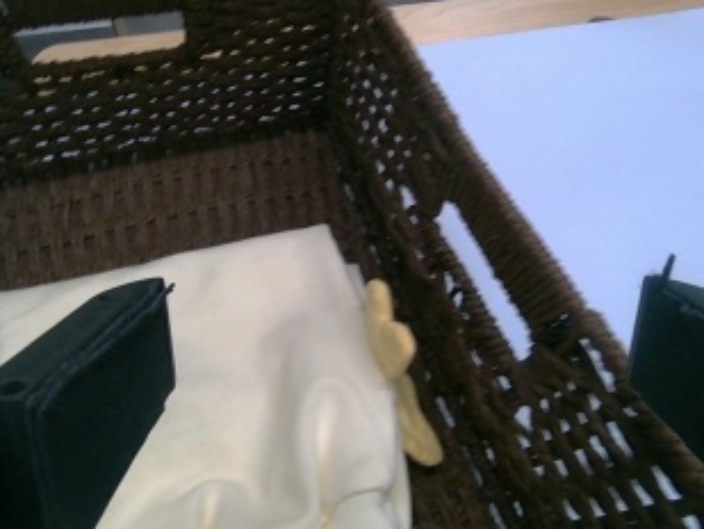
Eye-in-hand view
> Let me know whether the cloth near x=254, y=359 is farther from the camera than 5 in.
yep
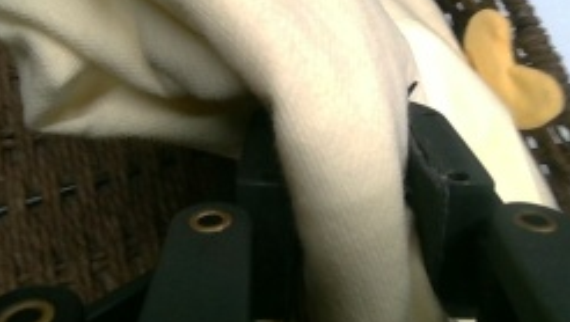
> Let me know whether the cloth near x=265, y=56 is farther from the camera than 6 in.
nope
